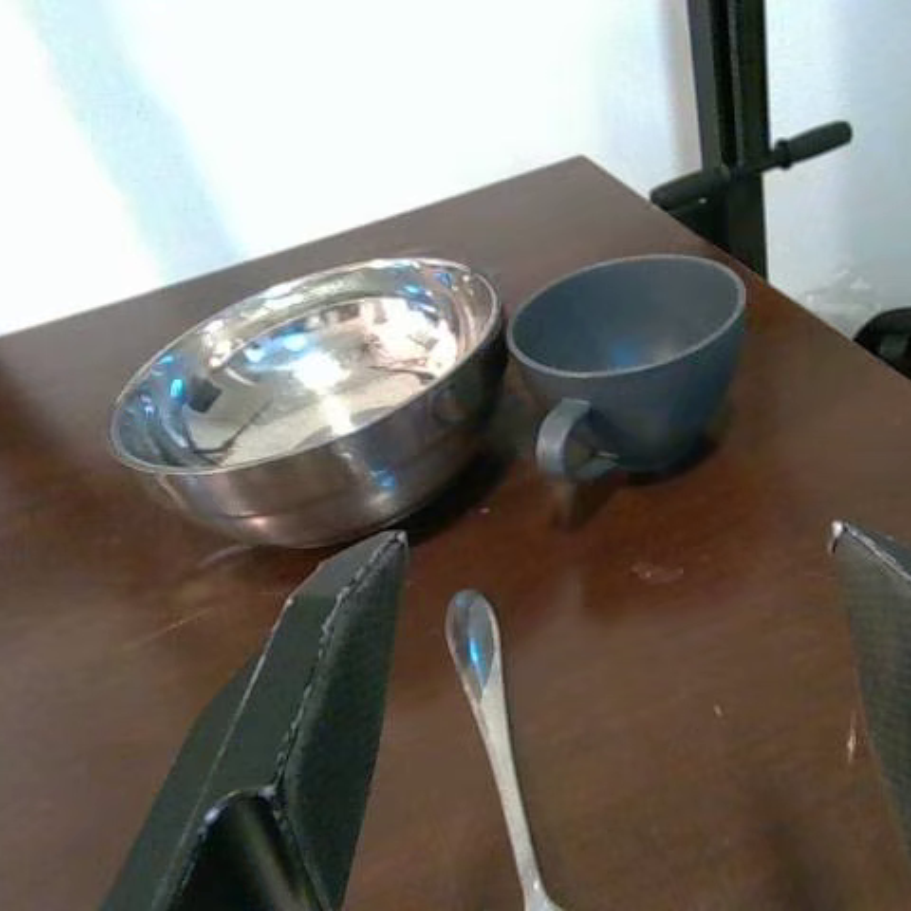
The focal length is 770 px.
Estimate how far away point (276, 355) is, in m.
0.378
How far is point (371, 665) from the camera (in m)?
0.091
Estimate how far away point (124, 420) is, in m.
0.316
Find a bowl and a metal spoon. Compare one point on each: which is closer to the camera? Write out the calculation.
Bowl: pixel (308, 416), depth ≈ 36.6 cm
Metal spoon: pixel (473, 631), depth ≈ 26.6 cm
Depths: 26.6 < 36.6
Closer: metal spoon
